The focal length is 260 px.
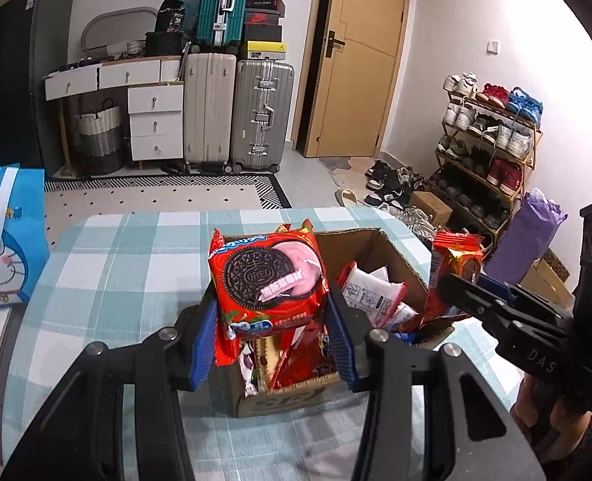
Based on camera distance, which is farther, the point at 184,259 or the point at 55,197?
the point at 55,197

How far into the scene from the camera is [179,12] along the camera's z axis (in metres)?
0.96

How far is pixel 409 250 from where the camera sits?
0.46 metres

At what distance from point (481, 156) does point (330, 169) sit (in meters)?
1.25

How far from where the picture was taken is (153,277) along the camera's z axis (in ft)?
1.06

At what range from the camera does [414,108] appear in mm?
2172

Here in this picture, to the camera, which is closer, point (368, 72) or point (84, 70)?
point (84, 70)

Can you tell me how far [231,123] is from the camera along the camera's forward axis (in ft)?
4.98

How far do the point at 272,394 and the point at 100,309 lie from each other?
0.865 ft

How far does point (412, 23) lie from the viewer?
1784 mm

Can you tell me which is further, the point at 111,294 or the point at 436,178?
the point at 436,178

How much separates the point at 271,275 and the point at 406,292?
0.710ft

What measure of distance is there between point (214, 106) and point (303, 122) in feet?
3.31

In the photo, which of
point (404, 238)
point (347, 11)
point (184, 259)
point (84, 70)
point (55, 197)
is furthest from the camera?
point (347, 11)

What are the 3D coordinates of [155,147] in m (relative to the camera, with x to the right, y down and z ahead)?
(-0.919, -0.604, 1.420)

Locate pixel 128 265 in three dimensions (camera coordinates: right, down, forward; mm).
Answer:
(-250, 43, 325)

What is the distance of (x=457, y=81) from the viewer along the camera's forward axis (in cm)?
130.2

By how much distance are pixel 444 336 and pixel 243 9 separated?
1.83 meters

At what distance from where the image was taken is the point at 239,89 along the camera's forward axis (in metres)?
1.38

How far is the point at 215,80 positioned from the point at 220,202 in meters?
0.76

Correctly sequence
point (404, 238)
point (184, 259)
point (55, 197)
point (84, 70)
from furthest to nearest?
point (55, 197)
point (84, 70)
point (404, 238)
point (184, 259)

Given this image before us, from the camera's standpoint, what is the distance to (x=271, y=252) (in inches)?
4.53

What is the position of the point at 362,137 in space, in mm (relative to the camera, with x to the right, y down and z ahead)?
(705, -1053, 2449)
